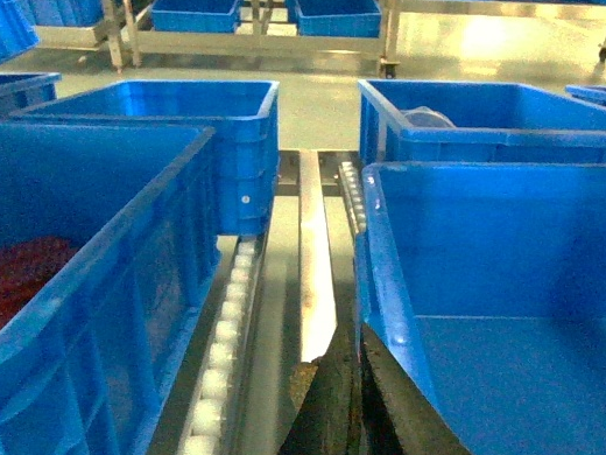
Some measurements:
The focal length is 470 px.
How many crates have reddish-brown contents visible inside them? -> One
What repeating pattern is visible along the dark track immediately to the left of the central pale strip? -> A row of pale, rounded pieces is spaced along its length.
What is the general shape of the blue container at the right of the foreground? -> Rectangular, with an open top
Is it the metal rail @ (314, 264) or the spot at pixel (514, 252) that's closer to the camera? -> The spot at pixel (514, 252)
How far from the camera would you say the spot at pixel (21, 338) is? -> 7.1 inches
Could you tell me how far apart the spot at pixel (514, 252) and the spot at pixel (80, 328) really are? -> 14.9 inches
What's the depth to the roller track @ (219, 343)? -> 17.9 inches
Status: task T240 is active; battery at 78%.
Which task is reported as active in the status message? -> T240
